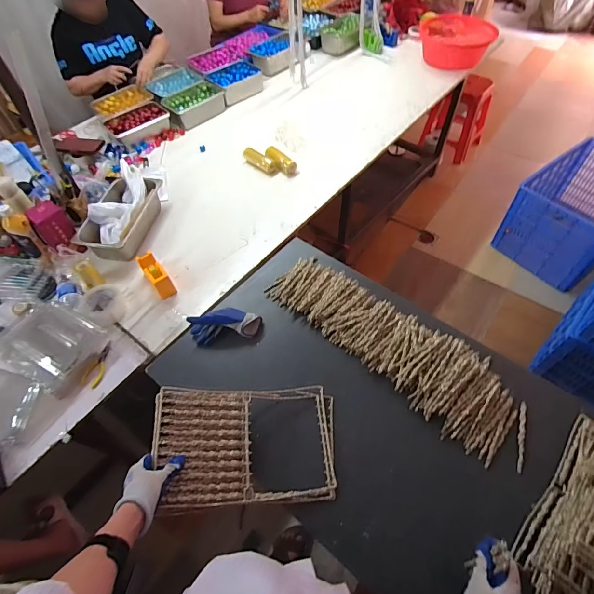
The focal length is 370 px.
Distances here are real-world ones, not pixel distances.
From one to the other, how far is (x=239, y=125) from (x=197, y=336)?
1029 mm

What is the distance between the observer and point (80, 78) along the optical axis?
1.708 metres

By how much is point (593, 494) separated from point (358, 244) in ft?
5.222

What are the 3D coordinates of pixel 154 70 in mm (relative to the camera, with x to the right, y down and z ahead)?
(-695, -1103, 1786)

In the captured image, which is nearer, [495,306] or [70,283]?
[70,283]

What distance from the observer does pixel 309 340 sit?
0.960 metres

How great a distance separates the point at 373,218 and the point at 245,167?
107.0 cm

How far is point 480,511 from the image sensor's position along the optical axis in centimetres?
70.8

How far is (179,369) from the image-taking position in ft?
3.000

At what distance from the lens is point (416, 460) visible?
77.6 centimetres

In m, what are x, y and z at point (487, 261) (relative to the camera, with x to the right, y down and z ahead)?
(1.057, -0.199, 2.036)

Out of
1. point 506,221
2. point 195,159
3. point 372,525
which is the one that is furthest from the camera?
point 506,221

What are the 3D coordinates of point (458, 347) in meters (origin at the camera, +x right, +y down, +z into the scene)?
(0.383, 0.121, 0.870)

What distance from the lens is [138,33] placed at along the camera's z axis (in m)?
1.763

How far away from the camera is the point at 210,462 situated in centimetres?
71.1

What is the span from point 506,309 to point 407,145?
1404 mm

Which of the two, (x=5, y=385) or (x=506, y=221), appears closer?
(x=5, y=385)

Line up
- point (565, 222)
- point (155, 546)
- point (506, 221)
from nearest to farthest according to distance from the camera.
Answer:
point (155, 546) → point (565, 222) → point (506, 221)

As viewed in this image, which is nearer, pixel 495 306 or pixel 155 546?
pixel 155 546

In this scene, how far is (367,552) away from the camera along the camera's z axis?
68.6cm

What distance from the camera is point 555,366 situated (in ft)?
4.629

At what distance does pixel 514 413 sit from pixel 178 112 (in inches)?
63.43

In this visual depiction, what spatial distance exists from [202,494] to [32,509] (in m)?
0.814
